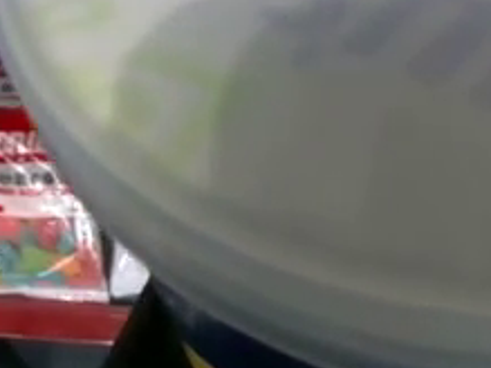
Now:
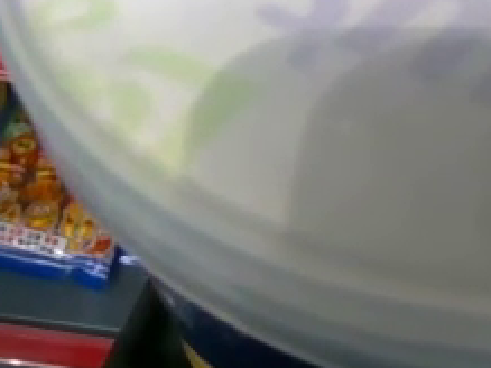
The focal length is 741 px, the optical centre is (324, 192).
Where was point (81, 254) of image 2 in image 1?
out of view
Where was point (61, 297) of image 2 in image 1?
out of view
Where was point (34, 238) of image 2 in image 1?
out of view
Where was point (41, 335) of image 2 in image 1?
out of view
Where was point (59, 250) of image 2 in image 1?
out of view
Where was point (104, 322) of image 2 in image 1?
out of view
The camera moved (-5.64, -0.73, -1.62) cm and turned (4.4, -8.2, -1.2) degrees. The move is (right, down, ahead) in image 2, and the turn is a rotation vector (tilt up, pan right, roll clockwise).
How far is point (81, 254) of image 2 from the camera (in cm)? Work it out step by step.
In image 1: out of view, so can't triangulate
Estimated depth ≈ 65.2 cm
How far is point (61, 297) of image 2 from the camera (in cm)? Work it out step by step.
In image 1: out of view, so can't triangulate
Estimated depth ≈ 65.5 cm
